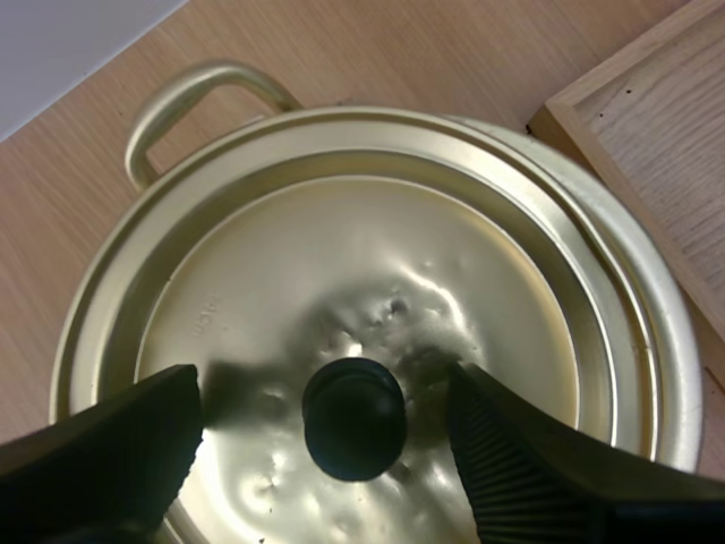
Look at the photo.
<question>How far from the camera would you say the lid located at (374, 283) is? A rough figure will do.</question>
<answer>It's about 13 centimetres away.</answer>
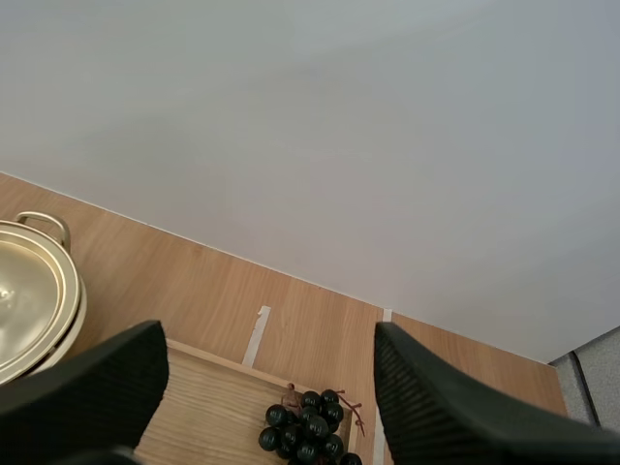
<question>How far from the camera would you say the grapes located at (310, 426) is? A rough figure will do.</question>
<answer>It's about 34 centimetres away.</answer>
